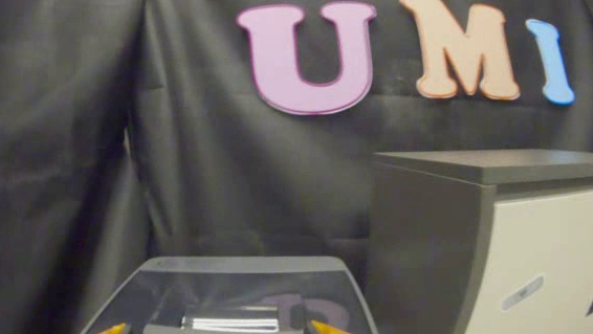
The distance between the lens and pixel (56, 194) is 45cm.
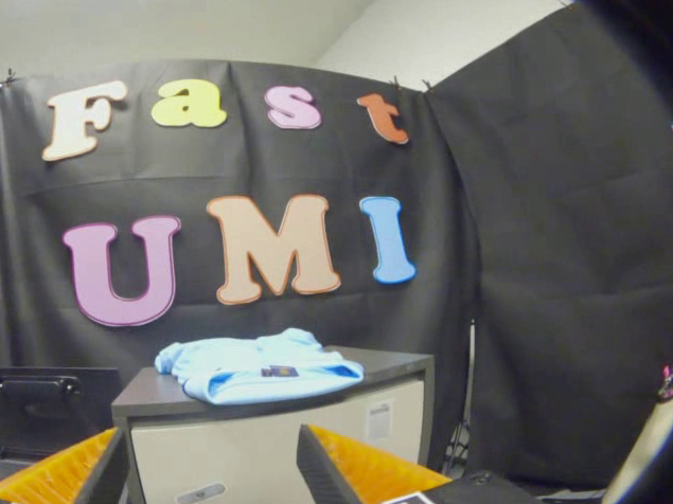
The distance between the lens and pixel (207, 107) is 93cm.
